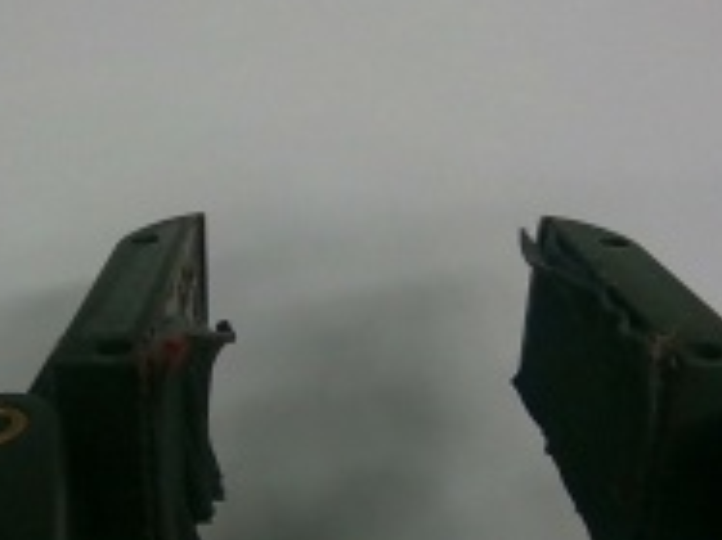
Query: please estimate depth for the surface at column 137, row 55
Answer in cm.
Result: 16.8 centimetres
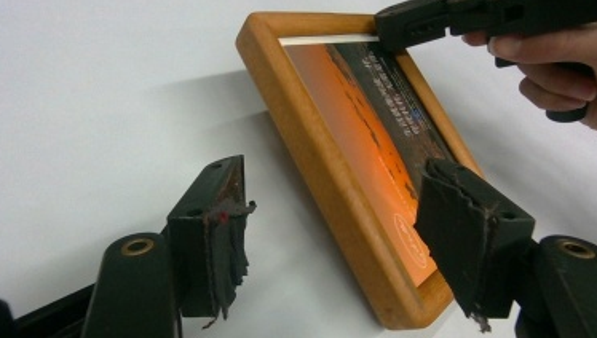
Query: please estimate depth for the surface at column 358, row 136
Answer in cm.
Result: 18.4 centimetres
